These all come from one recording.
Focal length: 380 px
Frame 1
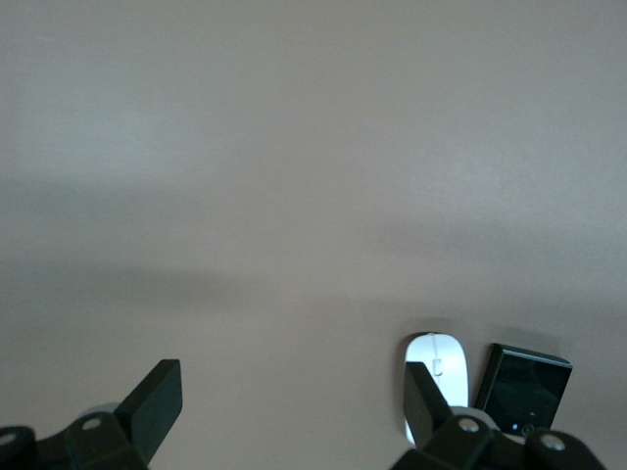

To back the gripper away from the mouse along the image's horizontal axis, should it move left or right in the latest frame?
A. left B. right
A.
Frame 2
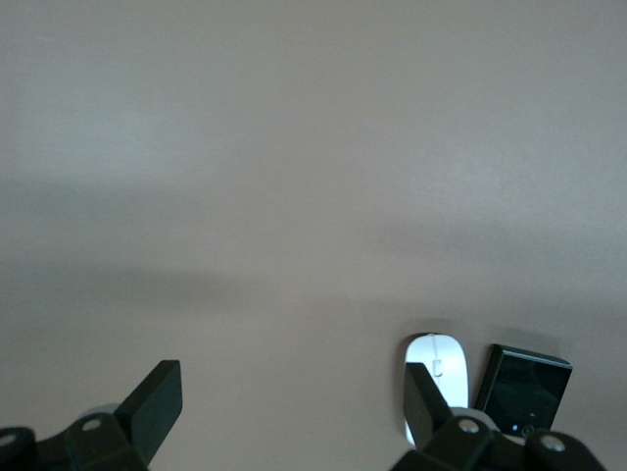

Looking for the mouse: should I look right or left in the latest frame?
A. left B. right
B.
